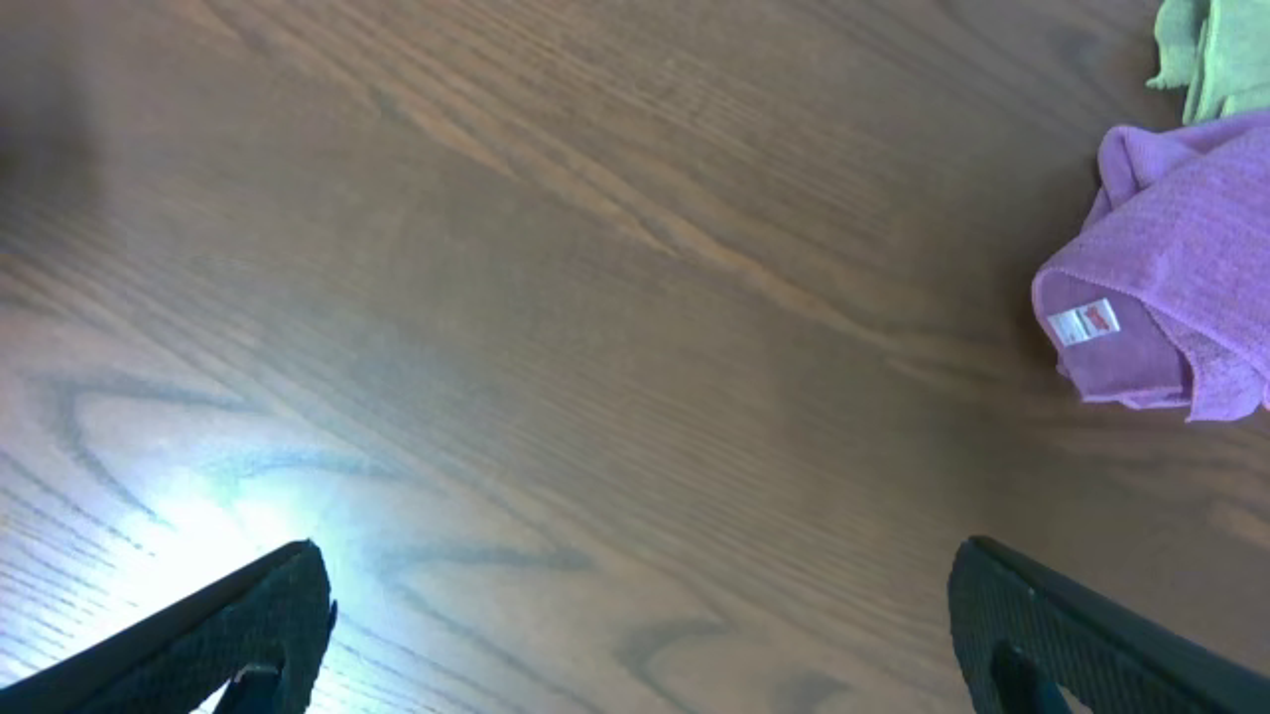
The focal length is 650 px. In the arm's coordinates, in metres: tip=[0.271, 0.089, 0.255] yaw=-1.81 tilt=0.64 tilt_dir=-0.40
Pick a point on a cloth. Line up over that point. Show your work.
Cloth: at (1165, 256)
Going straight down, the gripper lands at: (572, 513)
Gap right in the picture: about 0.323 m
Gap up in the picture: about 0.141 m
Picture right, in the arm's axes = (cos(yaw), sin(yaw)) = (cos(-1.81), sin(-1.81)) = (-0.237, -0.972)
Picture up, in the arm's axes = (-sin(yaw), cos(yaw)) = (0.972, -0.237)
Move = gap right * picture right + gap up * picture up = 0.323 * (-0.237, -0.972) + 0.141 * (0.972, -0.237) = (0.061, -0.347) m
Goal = tip + move = (0.271, 0.089) + (0.061, -0.347) = (0.332, -0.258) m
Distance to move = sqrt(0.061^2 + (-0.347)^2) = 0.352 m
Lined up before moving (within 0.02 m)? 0.352 >= 0.02, so no
